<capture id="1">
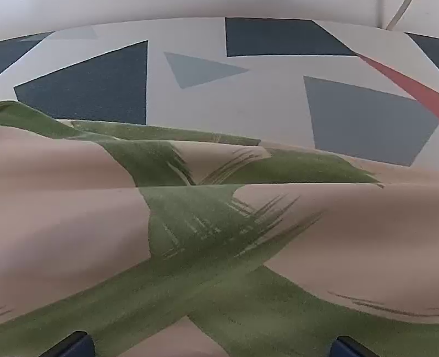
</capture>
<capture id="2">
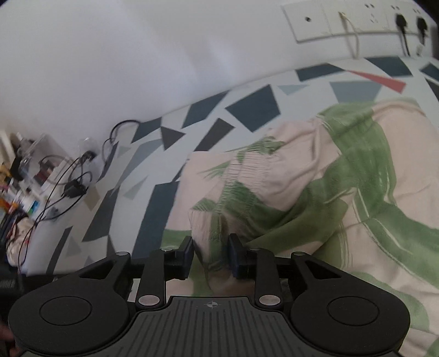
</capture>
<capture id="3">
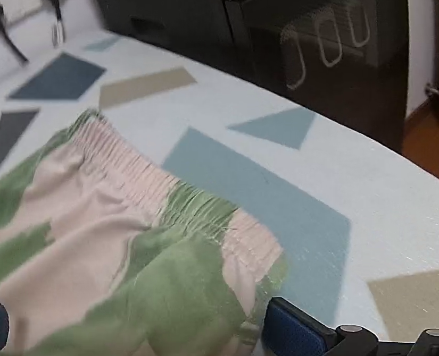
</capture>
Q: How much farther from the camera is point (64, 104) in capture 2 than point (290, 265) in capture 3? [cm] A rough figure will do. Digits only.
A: 36
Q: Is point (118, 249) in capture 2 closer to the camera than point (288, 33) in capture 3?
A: yep
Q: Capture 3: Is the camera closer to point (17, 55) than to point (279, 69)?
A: nope
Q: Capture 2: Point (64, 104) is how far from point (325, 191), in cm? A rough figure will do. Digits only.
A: 77
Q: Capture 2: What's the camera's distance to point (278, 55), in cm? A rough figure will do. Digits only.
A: 36
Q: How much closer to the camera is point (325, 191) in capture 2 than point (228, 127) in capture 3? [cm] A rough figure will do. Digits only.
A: 13
